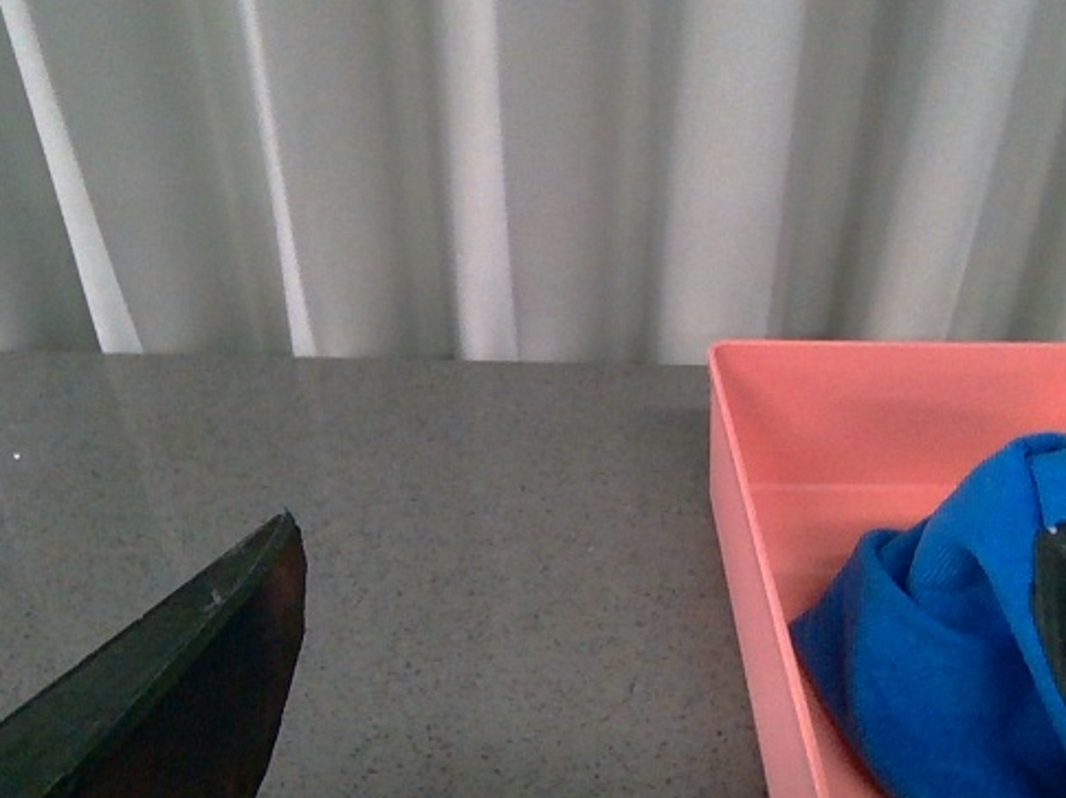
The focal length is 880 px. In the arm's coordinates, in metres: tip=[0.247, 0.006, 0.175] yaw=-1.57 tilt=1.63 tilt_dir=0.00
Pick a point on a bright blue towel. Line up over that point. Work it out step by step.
Bright blue towel: at (919, 645)
Where the gripper would land: below the picture
Gap right in the picture ≈ 0.135 m
Gap up in the picture ≈ 0.200 m
Picture right, in the arm's axes = (cos(yaw), sin(yaw)) = (cos(-1.57), sin(-1.57)) = (0.001, -1.000)
Picture up, in the arm's axes = (-sin(yaw), cos(yaw)) = (1.000, 0.001)
Move = gap right * picture right + gap up * picture up = 0.135 * (0.001, -1.000) + 0.200 * (1.000, 0.001) = (0.200, -0.135) m
New position = tip + move = (0.247, 0.006) + (0.200, -0.135) = (0.447, -0.129) m
Length of the move = sqrt(0.200^2 + (-0.135)^2) = 0.241 m
Already lined up (within 0.02 m)? 0.241 >= 0.02, so no
